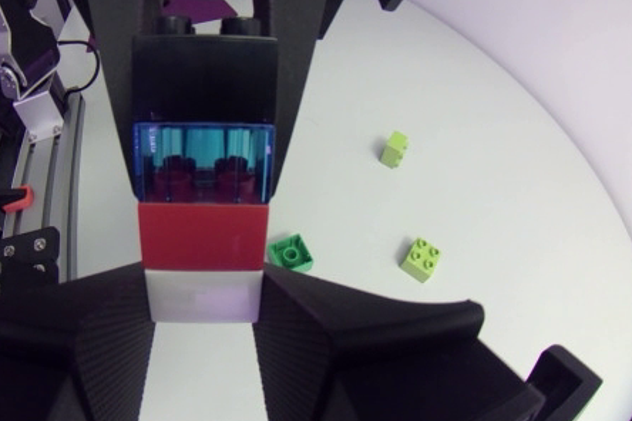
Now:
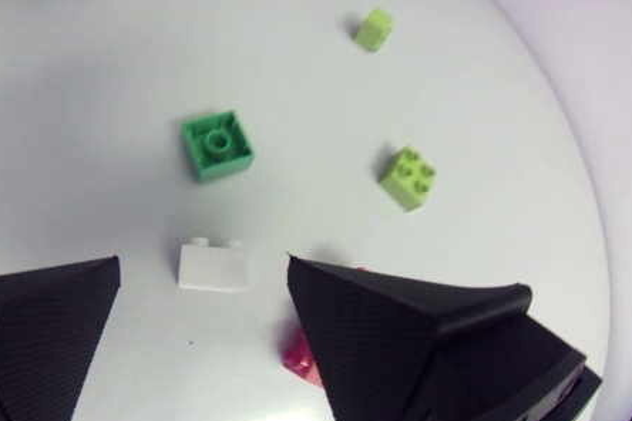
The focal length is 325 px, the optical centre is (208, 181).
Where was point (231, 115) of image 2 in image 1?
[297, 237]
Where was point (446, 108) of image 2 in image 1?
[455, 198]
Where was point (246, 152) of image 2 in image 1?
[308, 259]
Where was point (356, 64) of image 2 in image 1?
[382, 181]
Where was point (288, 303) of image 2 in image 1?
hidden
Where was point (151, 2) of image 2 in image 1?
hidden
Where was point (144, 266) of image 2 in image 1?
[246, 332]
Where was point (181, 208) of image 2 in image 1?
hidden
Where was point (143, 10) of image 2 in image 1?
hidden
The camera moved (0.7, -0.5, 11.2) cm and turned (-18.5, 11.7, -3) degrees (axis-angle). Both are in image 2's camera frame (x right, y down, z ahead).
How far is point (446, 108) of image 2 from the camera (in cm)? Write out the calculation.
Match in image 1: (455, 198)
Lens distortion: too large to triangulate
Estimated depth: about 23.6 cm
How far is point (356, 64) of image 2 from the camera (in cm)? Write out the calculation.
Match in image 1: (382, 181)
Lens distortion: too large to triangulate
Estimated depth: about 23.9 cm
